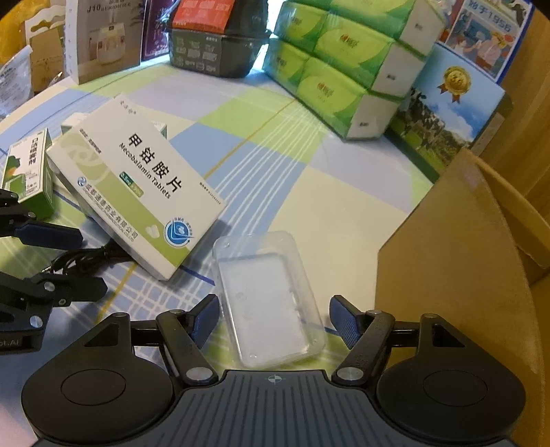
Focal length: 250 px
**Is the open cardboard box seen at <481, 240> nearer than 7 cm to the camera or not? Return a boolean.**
False

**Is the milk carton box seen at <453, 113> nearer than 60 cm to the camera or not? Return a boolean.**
True

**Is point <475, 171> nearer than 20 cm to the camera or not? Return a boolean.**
True

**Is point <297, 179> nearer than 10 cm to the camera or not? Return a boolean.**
False

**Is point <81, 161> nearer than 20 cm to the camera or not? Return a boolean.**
True

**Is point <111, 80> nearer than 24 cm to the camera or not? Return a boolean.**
False

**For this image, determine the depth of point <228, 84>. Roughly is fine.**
38 cm.

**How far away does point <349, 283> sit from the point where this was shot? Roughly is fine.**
20 cm.

